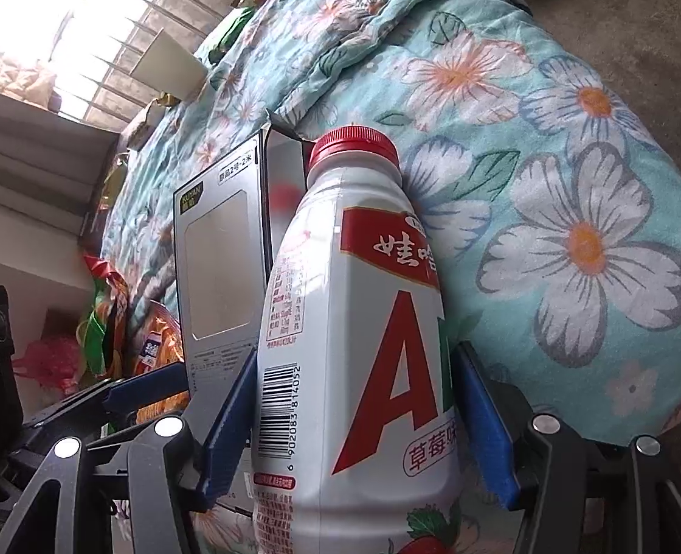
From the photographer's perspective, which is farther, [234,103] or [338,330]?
[234,103]

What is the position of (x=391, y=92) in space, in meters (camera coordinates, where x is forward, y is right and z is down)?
(0.181, 0.027, -0.098)

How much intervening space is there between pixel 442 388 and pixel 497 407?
0.019 meters

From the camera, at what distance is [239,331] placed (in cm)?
16.4

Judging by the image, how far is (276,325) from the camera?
0.355ft

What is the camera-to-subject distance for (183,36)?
1813mm

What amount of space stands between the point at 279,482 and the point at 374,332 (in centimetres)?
4.8

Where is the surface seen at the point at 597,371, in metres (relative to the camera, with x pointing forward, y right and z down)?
(0.094, 0.079, 0.030)

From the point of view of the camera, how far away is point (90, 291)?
1.229 metres

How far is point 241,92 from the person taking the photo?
295 mm

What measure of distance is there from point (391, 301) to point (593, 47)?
82.6 cm

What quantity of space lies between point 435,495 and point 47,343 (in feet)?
5.335

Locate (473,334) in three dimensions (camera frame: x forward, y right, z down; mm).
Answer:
(120, 45, 20)

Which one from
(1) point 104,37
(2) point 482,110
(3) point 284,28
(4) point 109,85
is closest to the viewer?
(2) point 482,110

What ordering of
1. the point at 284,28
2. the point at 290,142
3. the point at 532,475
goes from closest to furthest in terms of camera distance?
the point at 532,475
the point at 290,142
the point at 284,28

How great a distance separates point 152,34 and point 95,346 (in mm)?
2202

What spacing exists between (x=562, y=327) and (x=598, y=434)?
0.039 metres

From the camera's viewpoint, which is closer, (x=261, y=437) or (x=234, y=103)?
(x=261, y=437)

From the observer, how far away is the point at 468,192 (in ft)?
0.454

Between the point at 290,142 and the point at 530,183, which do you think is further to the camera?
the point at 290,142

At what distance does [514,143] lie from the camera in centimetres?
12.9

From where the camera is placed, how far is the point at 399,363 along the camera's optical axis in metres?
0.097

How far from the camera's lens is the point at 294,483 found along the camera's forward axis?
0.083 meters
